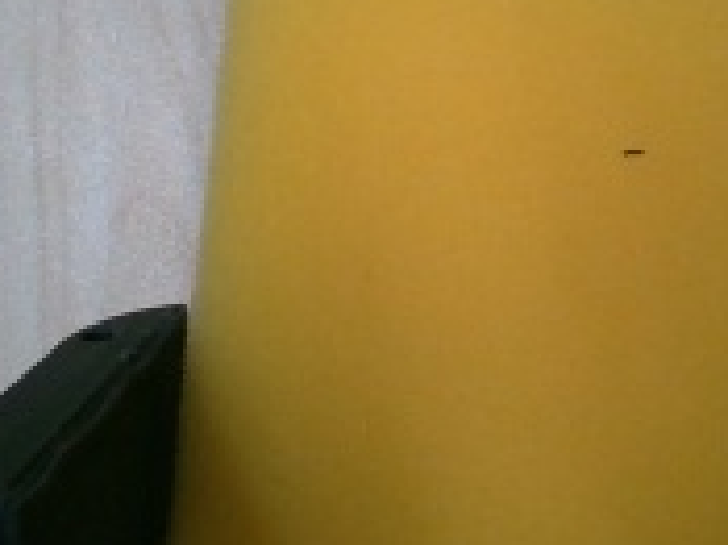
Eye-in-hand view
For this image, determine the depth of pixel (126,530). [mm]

Roughly 80 mm

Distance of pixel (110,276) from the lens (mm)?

Roughly 131 mm

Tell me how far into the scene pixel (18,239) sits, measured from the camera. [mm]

Roughly 133 mm

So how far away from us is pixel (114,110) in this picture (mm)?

Roughly 134 mm

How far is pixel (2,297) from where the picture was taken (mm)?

Roughly 132 mm

